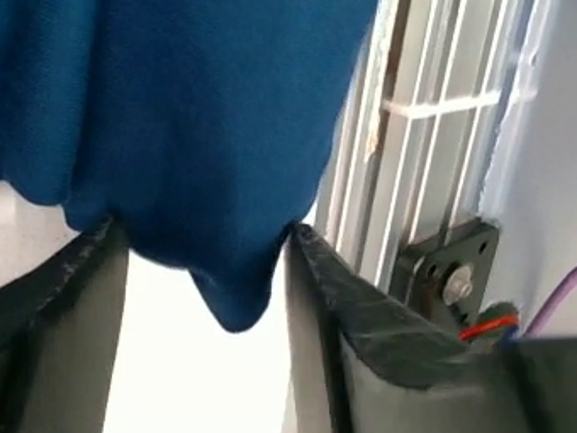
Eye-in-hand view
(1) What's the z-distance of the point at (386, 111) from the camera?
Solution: I'd estimate 264 mm.
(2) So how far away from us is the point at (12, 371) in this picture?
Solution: The depth is 84 mm.
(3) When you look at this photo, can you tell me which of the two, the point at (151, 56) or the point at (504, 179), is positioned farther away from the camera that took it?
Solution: The point at (504, 179) is the farther one.
